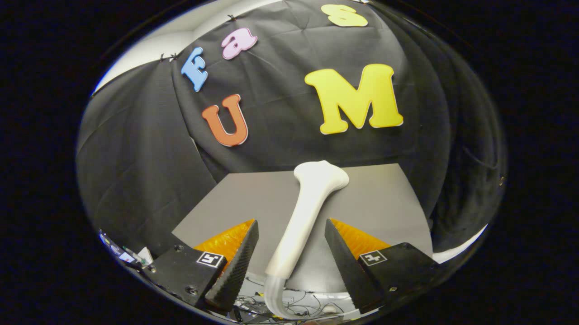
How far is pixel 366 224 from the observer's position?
0.199m

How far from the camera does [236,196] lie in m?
0.340

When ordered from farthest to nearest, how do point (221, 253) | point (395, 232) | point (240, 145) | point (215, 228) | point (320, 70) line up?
point (240, 145), point (320, 70), point (215, 228), point (395, 232), point (221, 253)

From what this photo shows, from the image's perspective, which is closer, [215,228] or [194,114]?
[215,228]

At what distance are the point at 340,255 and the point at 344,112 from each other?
56.1 cm

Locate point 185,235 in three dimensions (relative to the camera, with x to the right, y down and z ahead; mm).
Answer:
(-263, 196, 234)

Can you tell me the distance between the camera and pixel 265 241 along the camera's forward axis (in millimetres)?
215

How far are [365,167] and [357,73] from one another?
1.427 ft

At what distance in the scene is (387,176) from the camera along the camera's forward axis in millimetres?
283

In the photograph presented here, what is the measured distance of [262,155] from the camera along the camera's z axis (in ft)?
2.378

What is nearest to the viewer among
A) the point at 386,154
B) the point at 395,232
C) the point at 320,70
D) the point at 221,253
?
the point at 221,253

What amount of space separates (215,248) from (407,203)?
11.73 inches

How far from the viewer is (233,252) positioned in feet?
0.268

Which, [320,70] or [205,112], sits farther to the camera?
[205,112]

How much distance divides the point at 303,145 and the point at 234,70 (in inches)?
21.21

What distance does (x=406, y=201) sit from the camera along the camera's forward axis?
0.666 feet

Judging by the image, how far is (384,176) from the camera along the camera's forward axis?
0.941 feet

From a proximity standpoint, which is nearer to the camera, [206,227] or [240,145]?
[206,227]

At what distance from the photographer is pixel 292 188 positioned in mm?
330

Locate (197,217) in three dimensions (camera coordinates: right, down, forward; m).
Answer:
(-0.245, 0.154, 0.287)

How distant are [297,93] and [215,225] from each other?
0.589 meters

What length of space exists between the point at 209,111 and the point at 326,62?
0.630m

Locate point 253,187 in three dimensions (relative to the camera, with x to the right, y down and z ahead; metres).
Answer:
(-0.103, 0.066, 0.366)
